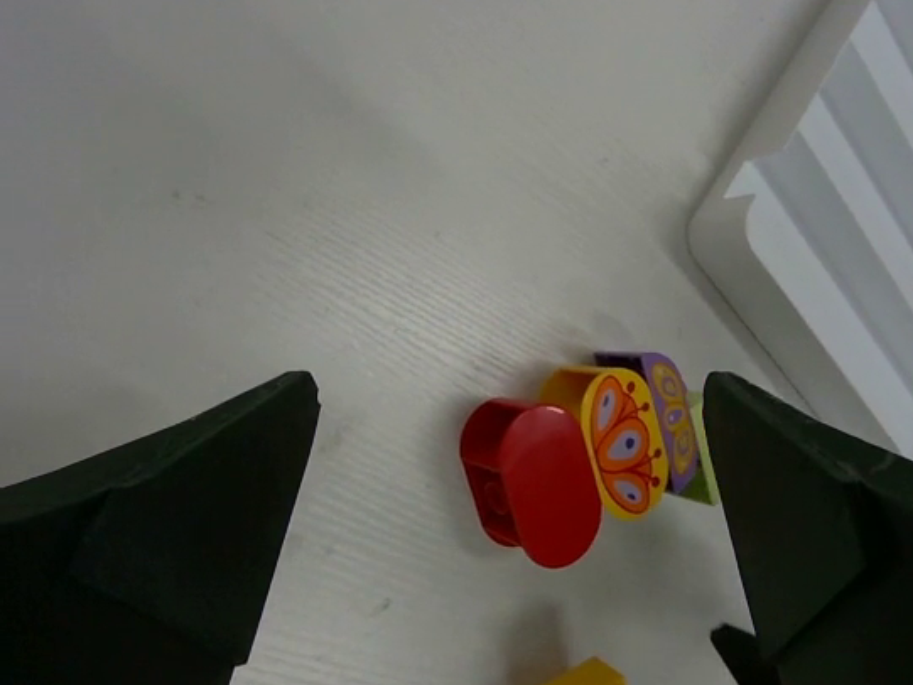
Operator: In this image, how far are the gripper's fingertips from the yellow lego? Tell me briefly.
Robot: The Euclidean distance from the gripper fingertips to the yellow lego is 6.5 inches.
